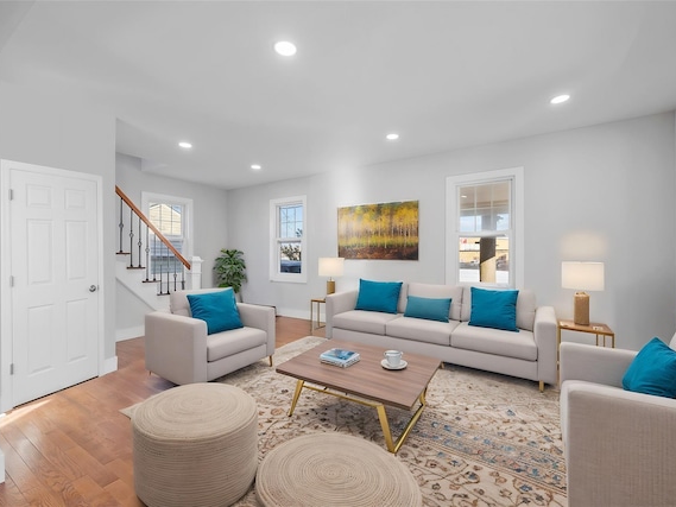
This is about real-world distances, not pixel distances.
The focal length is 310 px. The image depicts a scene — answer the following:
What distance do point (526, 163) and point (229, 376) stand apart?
164 inches

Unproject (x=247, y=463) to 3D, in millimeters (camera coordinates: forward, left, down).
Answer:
(1630, 471, 1099)

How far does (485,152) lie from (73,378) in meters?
5.18

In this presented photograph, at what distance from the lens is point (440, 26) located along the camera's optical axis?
192 cm

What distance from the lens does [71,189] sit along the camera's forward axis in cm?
298

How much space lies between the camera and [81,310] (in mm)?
3041

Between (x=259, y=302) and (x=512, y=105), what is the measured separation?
210 inches

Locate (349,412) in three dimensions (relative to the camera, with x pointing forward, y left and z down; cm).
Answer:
(243, -9, 125)

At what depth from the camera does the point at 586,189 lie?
11.3 feet

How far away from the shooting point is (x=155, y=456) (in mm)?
1488

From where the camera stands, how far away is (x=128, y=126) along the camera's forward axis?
3.52 m

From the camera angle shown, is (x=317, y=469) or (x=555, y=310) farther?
(x=555, y=310)

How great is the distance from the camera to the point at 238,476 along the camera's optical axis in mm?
1575

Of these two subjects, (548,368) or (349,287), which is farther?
(349,287)

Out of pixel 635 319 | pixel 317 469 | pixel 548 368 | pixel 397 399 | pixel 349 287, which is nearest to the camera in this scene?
pixel 317 469

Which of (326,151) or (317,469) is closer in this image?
(317,469)

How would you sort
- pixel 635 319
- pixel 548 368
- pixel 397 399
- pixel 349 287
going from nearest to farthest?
pixel 397 399
pixel 548 368
pixel 635 319
pixel 349 287

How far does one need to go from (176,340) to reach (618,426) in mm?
3023

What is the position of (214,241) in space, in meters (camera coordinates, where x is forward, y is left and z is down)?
(6.44, 2.54, -0.25)

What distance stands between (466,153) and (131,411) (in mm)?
4558

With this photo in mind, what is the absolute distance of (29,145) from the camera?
273cm

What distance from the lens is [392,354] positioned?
236 cm

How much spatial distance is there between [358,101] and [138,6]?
173cm
